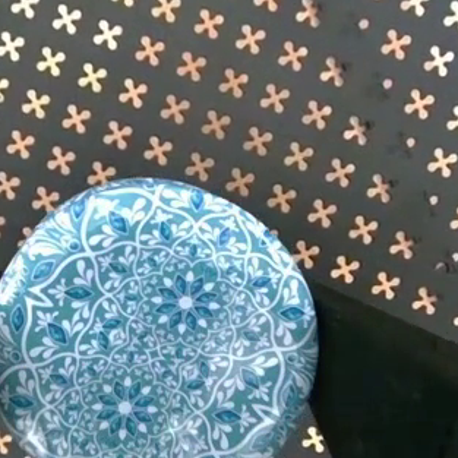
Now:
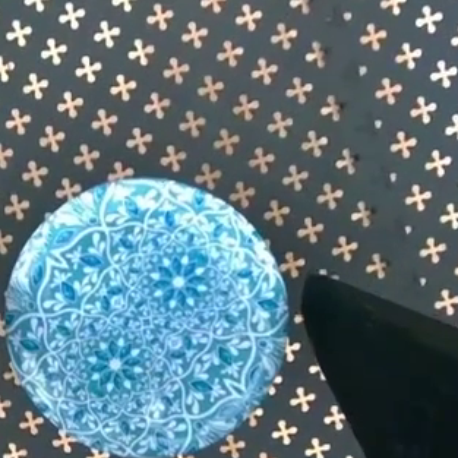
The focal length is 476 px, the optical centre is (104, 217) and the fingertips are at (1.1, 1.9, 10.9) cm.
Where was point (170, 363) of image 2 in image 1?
[188, 396]
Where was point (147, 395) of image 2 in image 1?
[166, 437]
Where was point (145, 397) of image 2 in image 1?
[165, 439]
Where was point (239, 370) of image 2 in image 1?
[268, 392]
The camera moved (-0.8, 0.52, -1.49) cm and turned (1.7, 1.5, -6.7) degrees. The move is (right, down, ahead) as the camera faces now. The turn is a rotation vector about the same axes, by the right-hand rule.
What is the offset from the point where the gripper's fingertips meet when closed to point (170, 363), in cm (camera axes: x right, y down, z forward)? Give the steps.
Same point in image 1: (188, 396)
Lens distortion: small
Corrected for the turn = (188, 396) rotated by (-1.7, -1.5, 6.7) degrees = (154, 420)
Shift in y = 420 - 363 = 57 px
Pixels from centre = 420 - 217 = 203 px
Depth = (focal length * move down - pixels from centre * move ahead) / shift = (476 * 0.52 - 203 * (-1.49)) / 57 = (247.52 - (-302.47)) / 57 = 549.99 / 57 = 9.6 cm
Right of the camera = (x - centre x) * depth / focal length = (170 - 104) * 9.6 / 476 = 1.3 cm
Down from the camera = (y - centre y) * depth / focal length = (363 - 217) * 9.6 / 476 = 2.9 cm
From the fingertips = (right, down, depth) - fingertips = (1.3, 2.9, 9.6) - (1.1, 1.9, 10.9) = (0.2, 1.0, -1.3) cm
Between the fingers? yes
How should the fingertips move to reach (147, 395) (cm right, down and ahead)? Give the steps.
Same point in image 1: (166, 437)
Lens distortion: small
Corrected for the turn = (166, 437) rotated by (-1.7, -1.5, 6.7) degrees = (127, 459)
Shift in y = 459 - 395 = 64 px
Pixels from centre = 459 - 217 = 242 px
Depth = (focal length * move down - pixels from centre * move ahead) / shift = (476 * 0.52 - 242 * (-1.49)) / 64 = (247.52 - (-360.58)) / 64 = 608.1 / 64 = 9.5 cm
Right of the camera = (x - centre x) * depth / focal length = (147 - 104) * 9.5 / 476 = 0.9 cm
Down from the camera = (y - centre y) * depth / focal length = (395 - 217) * 9.5 / 476 = 3.6 cm
From the fingertips = (right, down, depth) - fingertips = (0.9, 3.6, 9.5) - (1.1, 1.9, 10.9) = (-0.2, 1.7, -1.4) cm
Between the fingers? maybe
